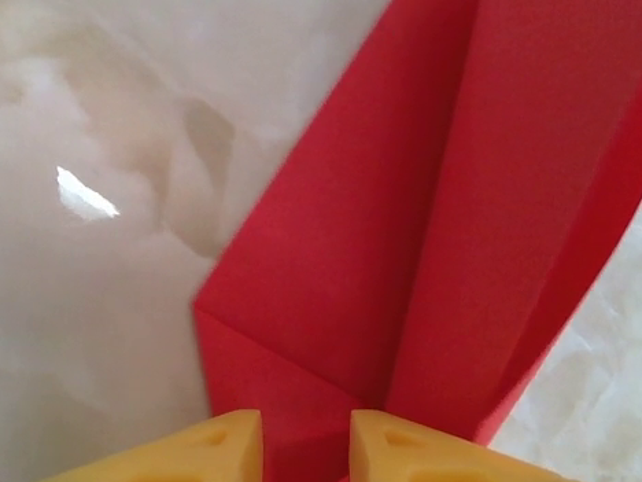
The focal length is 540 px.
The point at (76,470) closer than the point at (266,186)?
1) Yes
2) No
1)
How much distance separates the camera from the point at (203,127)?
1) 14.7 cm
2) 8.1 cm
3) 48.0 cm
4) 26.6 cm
2)
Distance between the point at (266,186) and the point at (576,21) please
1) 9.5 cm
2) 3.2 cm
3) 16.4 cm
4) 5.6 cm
4)
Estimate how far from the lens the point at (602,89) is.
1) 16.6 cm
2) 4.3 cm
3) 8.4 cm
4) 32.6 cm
3)
